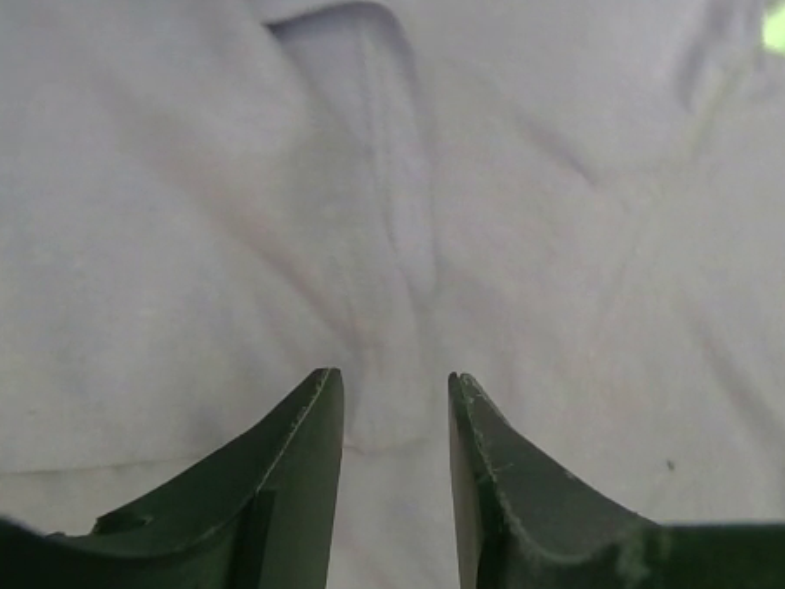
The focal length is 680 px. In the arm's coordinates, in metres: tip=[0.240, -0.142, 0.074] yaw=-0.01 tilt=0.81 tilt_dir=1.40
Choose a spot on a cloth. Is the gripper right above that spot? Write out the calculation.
Cloth: at (230, 120)
Where the gripper would land: (366, 342)
Error right in the picture ~ -0.041 m
Error up in the picture ~ 0.068 m
Picture right, in the arm's axes = (cos(yaw), sin(yaw)) = (cos(-0.01), sin(-0.01)) = (1.000, -0.010)
Picture up, in the arm's axes = (-sin(yaw), cos(yaw)) = (0.010, 1.000)
Move = error right * picture right + error up * picture up = -0.041 * (1.000, -0.010) + 0.068 * (0.010, 1.000) = (-0.040, 0.068) m
Target = tip + move = (0.240, -0.142) + (-0.040, 0.068) = (0.200, -0.074) m
Length of the move = sqrt((-0.040)**2 + 0.068**2) = 0.079 m
Lined up (within 0.02 m)? 0.079 >= 0.02, so no
